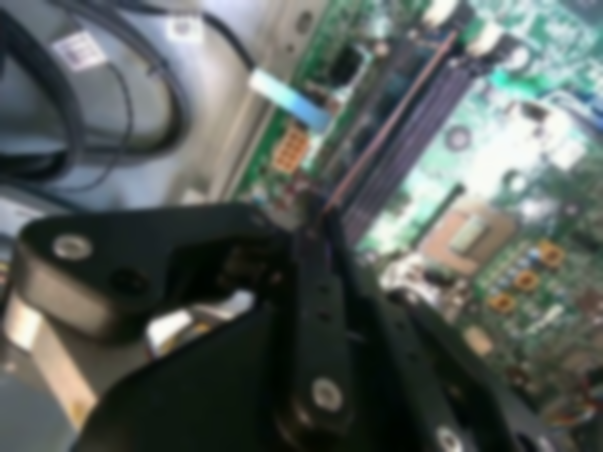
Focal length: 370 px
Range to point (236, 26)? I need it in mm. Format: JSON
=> {"result_mm": 160}
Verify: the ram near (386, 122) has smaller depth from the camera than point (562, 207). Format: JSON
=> {"result": true}
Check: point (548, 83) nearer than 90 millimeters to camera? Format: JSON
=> {"result": false}
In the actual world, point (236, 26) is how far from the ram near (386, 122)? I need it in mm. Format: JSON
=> {"result_mm": 77}
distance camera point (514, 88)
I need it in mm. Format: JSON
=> {"result_mm": 160}
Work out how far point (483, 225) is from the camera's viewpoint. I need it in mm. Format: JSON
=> {"result_mm": 192}
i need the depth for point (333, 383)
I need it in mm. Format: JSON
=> {"result_mm": 66}
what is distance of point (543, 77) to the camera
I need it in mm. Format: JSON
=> {"result_mm": 158}
